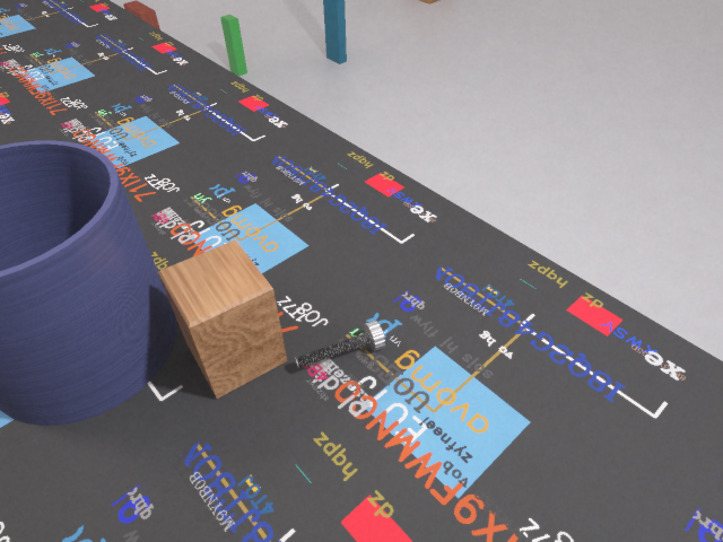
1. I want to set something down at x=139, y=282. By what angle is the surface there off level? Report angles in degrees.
90
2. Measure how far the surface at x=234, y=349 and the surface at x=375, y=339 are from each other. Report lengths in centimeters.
7
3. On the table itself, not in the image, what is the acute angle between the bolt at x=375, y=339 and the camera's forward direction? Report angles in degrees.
67
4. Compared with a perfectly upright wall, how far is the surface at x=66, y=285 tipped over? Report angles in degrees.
0
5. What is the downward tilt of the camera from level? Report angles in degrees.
45
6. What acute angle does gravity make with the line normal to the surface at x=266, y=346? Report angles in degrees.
90
